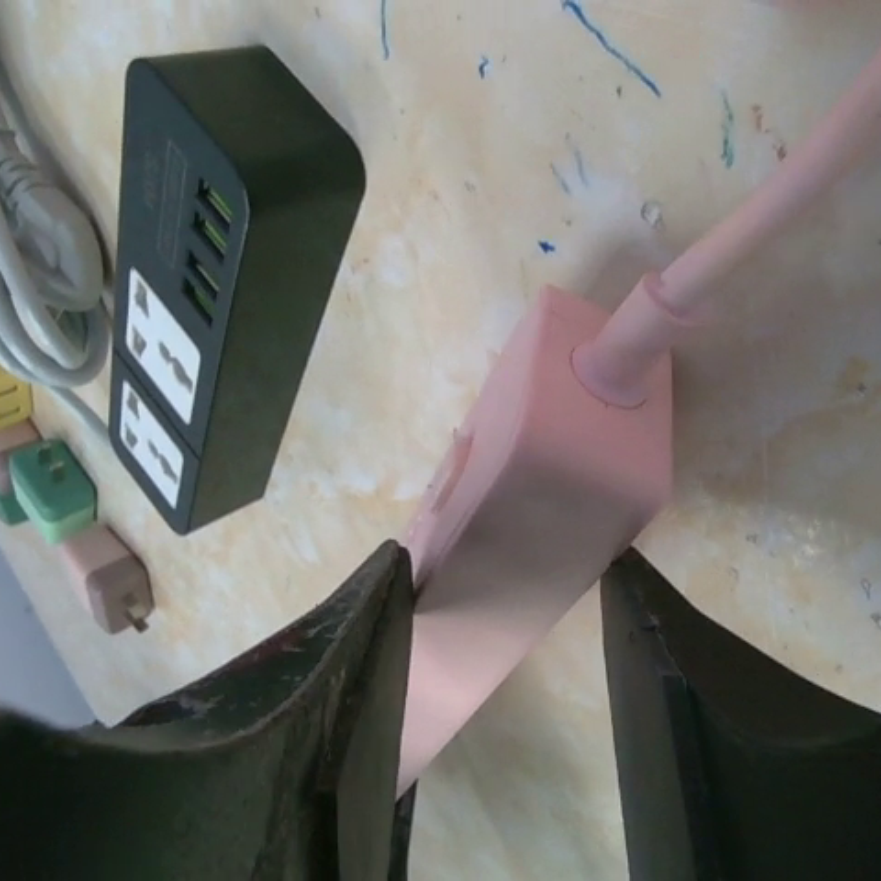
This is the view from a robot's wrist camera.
Prompt: Toward which side of the frame must the plug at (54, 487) be moved to get to the black power strip? Say left or right.
Response: right

Prompt: Which way in the image, up or down, should the robot move the plug to put it at the black power strip?
Response: up

Prompt: Which way, closer to the camera or farther from it, must the plug be carried to arrive at the black power strip?
Response: closer

